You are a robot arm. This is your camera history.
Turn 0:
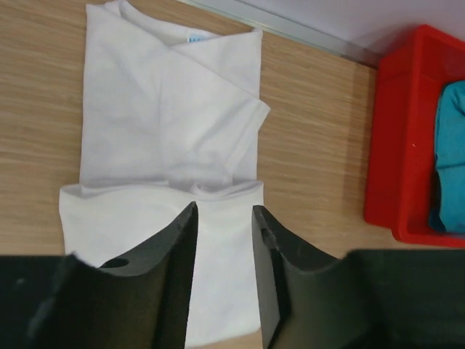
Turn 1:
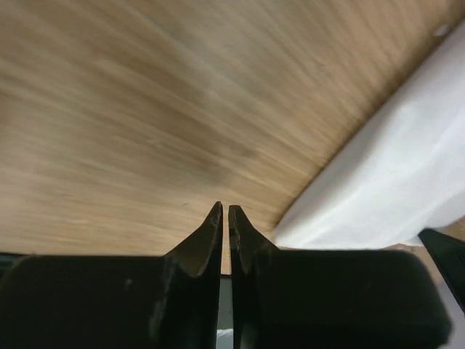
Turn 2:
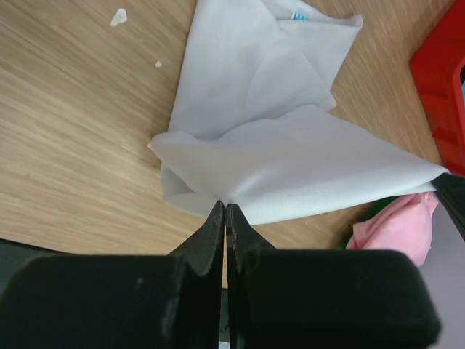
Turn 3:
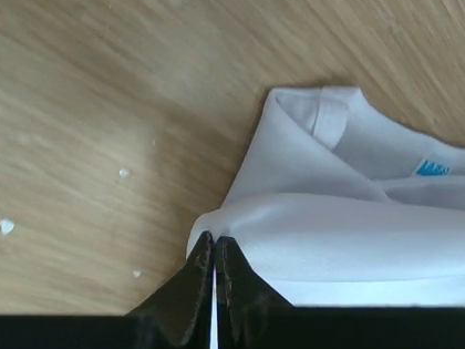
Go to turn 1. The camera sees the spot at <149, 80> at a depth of 0.104 m.
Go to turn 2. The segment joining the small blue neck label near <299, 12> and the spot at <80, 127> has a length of 0.253 m.
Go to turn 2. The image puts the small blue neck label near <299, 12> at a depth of 0.306 m.
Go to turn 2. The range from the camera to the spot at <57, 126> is 0.242 m.
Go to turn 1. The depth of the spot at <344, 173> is 0.180 m.
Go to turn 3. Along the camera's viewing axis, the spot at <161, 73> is 0.163 m out.
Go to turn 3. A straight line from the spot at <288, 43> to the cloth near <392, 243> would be 0.097 m long.
